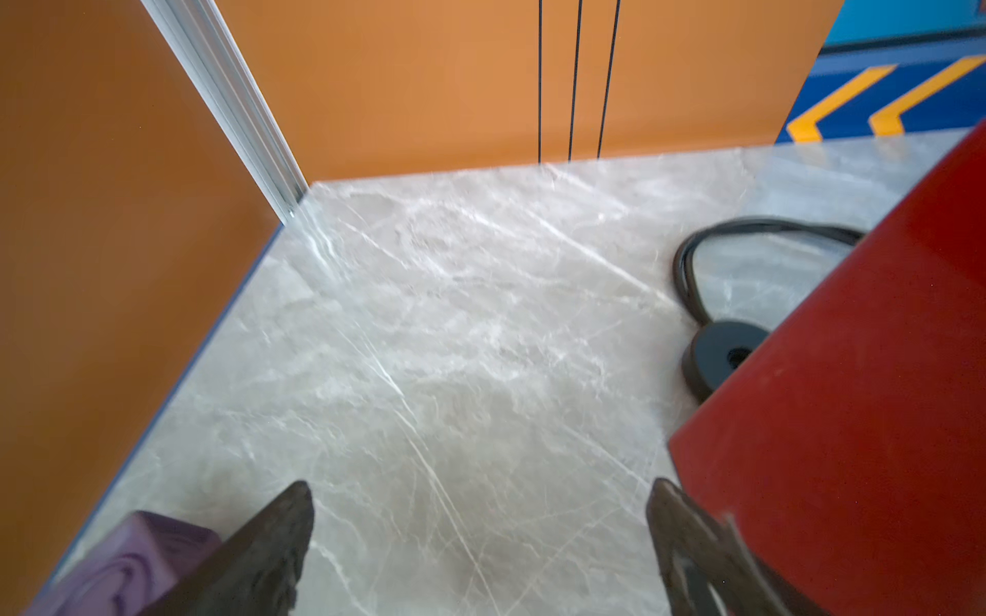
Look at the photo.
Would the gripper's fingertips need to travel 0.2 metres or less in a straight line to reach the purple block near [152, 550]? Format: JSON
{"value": true}
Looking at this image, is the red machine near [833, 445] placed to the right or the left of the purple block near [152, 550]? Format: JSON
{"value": "right"}
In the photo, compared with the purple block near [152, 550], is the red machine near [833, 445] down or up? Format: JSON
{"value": "up"}
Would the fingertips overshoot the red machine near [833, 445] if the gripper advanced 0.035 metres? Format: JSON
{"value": true}
